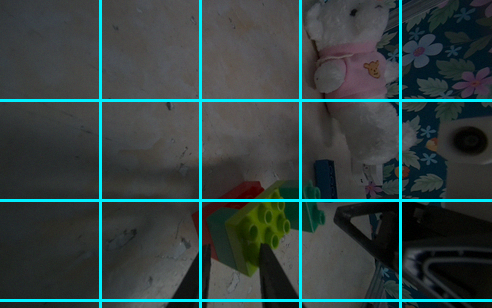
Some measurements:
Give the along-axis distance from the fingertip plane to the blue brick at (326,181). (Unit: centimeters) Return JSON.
{"answer_cm": 16.6}
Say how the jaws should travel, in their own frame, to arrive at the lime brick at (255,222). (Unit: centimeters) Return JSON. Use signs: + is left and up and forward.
{"left_cm": -1.1, "up_cm": 0.9, "forward_cm": 1.1}
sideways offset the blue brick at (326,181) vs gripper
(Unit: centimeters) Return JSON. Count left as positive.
{"left_cm": -14.3}
